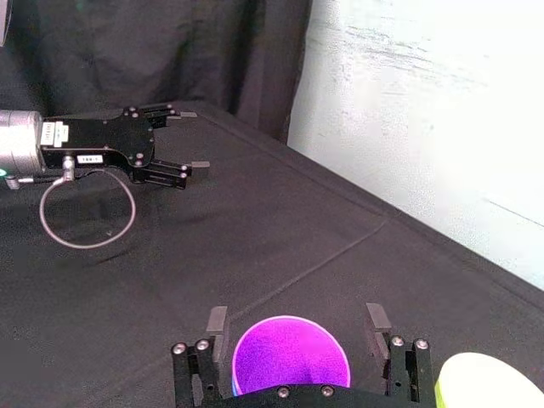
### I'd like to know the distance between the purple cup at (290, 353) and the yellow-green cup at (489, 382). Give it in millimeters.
122 millimeters

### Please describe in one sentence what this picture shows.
The picture shows a robot gripper at the bottom edge around a cup with a purple interior, with a pale yellow-green object to its right and a second robotic gripper with a looped cable at the left, all over a surface covered in dark cloth beside a white wall.

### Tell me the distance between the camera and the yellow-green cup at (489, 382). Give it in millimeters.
201 millimeters

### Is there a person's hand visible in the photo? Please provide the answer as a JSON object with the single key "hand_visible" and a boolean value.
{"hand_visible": false}

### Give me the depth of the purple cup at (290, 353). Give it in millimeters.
216 millimeters

